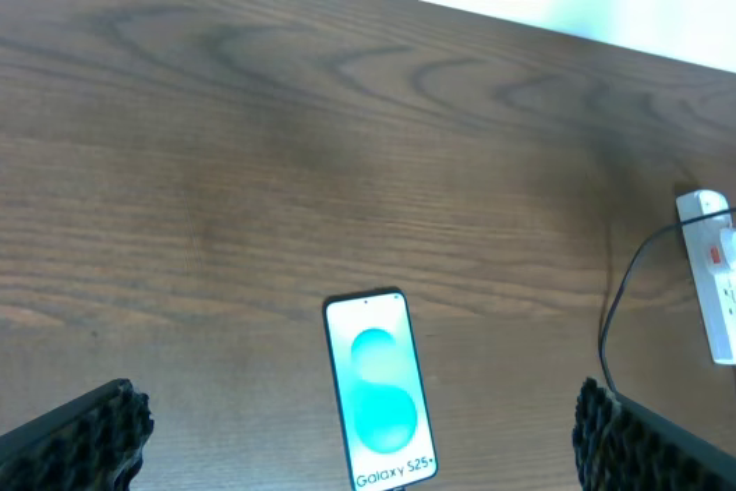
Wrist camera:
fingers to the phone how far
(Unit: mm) 292 mm.
